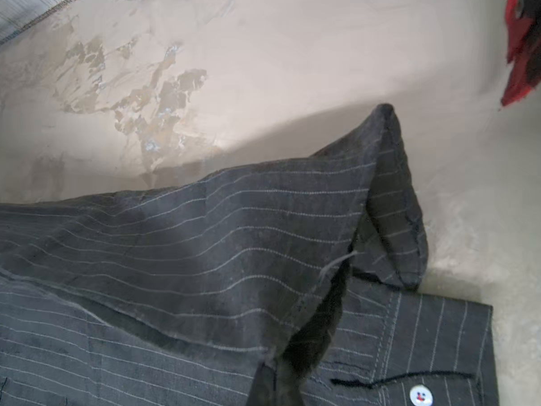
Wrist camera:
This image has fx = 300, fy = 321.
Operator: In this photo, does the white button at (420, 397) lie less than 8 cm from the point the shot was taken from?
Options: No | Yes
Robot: No
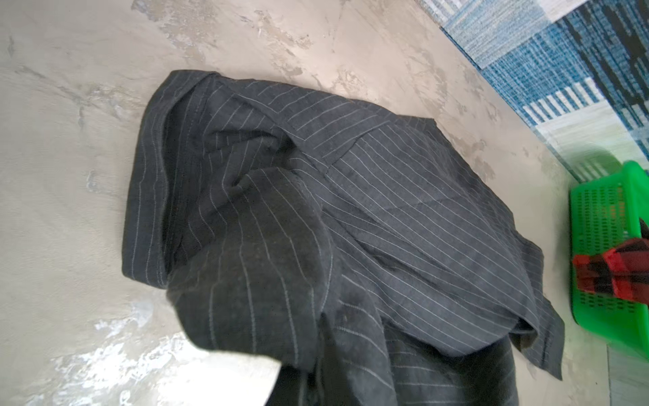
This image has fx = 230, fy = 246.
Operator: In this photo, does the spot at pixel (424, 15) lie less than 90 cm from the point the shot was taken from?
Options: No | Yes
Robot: Yes
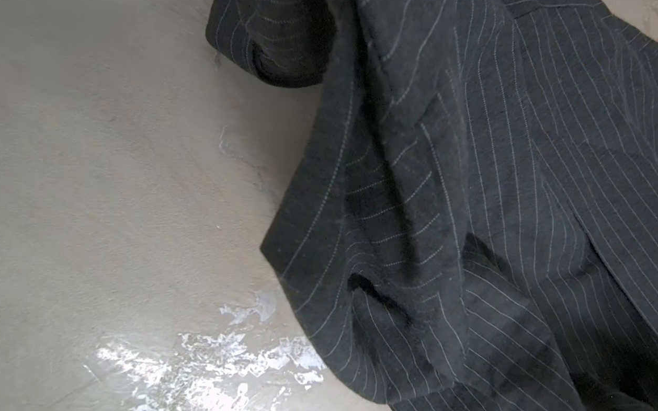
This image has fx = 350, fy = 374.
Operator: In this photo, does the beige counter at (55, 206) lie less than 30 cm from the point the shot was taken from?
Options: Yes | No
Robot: Yes
